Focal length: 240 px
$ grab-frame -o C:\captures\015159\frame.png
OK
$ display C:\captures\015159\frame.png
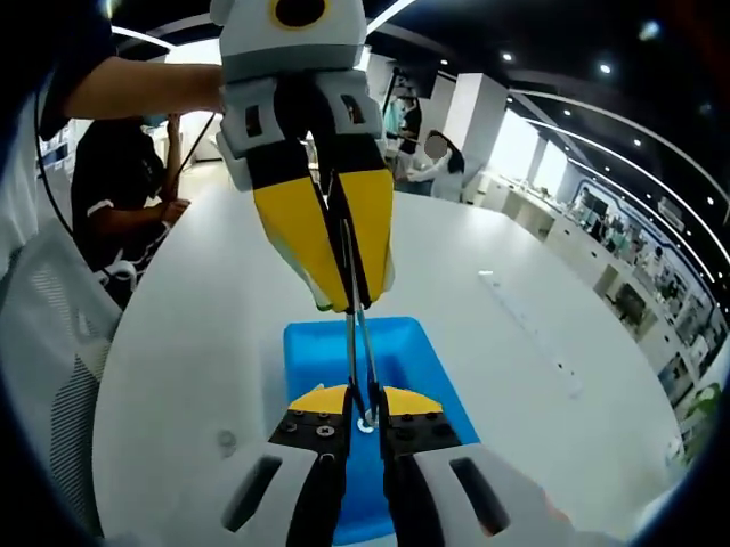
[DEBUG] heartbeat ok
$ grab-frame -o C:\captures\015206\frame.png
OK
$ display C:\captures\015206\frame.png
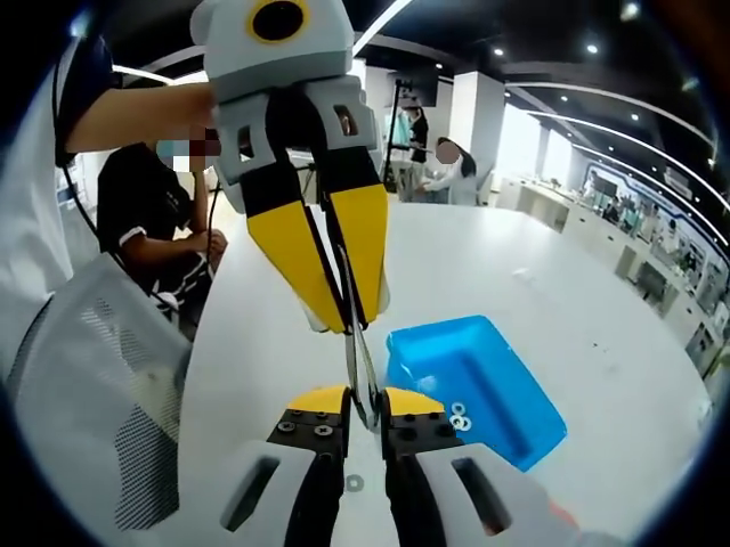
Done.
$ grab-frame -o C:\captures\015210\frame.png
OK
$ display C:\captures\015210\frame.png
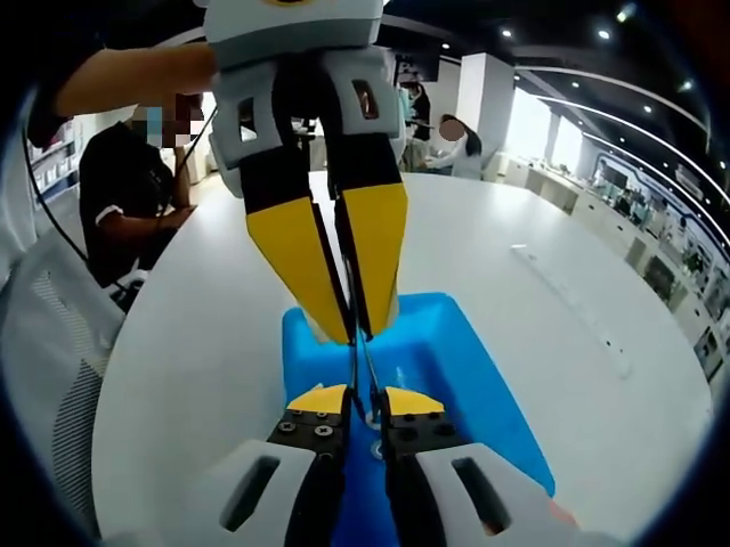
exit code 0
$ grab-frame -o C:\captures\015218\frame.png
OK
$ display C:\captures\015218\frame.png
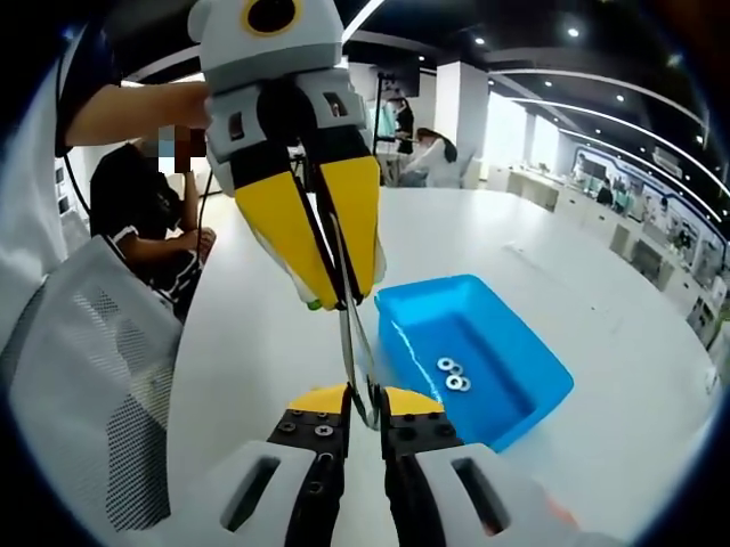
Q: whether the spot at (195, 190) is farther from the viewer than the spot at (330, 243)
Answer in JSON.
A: {"result": true}
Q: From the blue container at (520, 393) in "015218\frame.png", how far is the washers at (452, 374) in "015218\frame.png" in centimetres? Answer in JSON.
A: {"result_cm": 7.4}
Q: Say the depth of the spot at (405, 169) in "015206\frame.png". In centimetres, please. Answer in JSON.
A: {"result_cm": 217.8}
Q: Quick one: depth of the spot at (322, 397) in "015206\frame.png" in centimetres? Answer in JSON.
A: {"result_cm": 9.0}
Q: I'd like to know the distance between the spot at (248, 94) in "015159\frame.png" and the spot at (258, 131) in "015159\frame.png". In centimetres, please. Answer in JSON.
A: {"result_cm": 3.1}
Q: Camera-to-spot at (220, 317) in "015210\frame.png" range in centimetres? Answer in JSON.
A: {"result_cm": 20.2}
